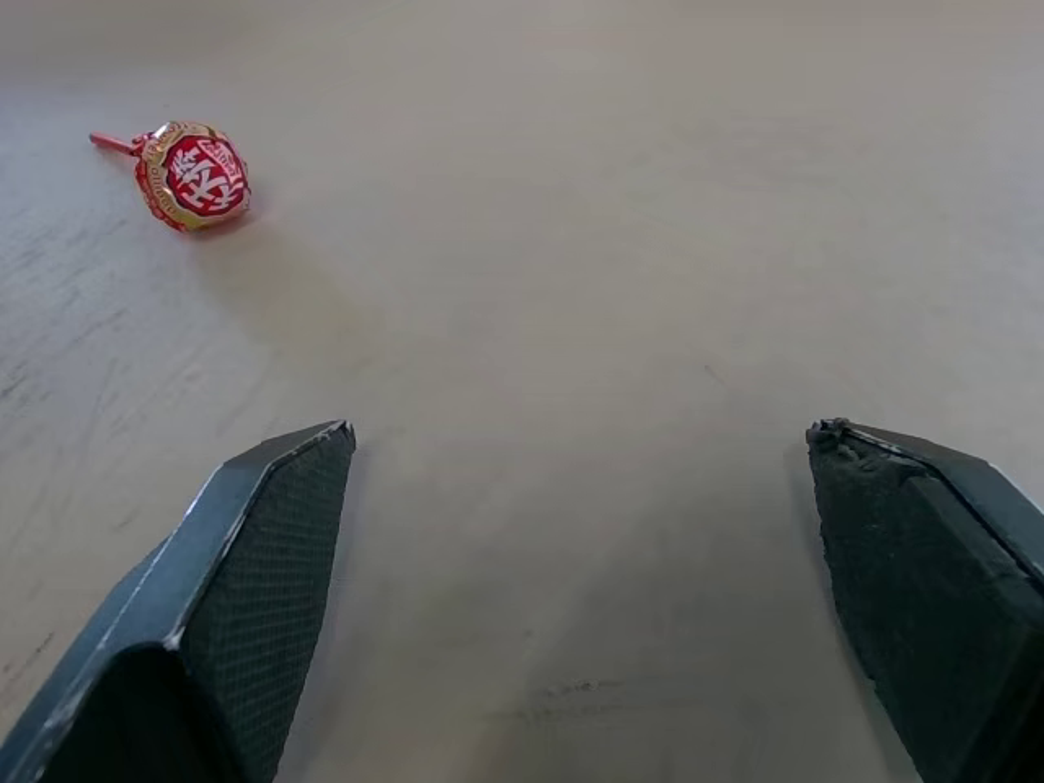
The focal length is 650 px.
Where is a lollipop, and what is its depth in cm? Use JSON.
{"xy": [194, 173], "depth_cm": 15.9}
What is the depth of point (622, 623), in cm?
9.1
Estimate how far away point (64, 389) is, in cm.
12.6
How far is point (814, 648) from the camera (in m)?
0.088
